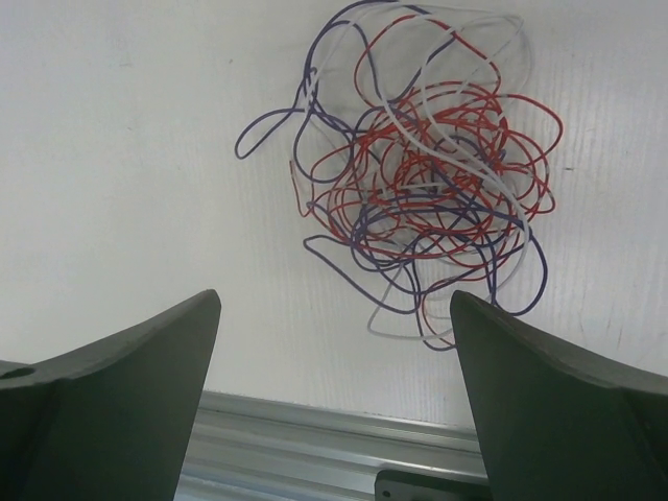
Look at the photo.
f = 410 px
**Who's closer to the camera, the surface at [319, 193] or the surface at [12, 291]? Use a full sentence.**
Comparing the surface at [319, 193] and the surface at [12, 291], the smaller distance from the camera belongs to the surface at [319, 193].

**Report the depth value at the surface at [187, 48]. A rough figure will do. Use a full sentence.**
The distance from the camera to the surface at [187, 48] comes out to 10 inches.

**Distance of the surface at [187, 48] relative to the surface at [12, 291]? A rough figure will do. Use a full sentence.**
A string stretched from the surface at [12, 291] to the surface at [187, 48] would measure 12 inches.

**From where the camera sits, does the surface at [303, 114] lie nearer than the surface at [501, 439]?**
nope

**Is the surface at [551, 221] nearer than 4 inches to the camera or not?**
nope

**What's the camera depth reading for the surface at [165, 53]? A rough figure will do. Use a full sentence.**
The distance from the camera to the surface at [165, 53] comes out to 11 inches.

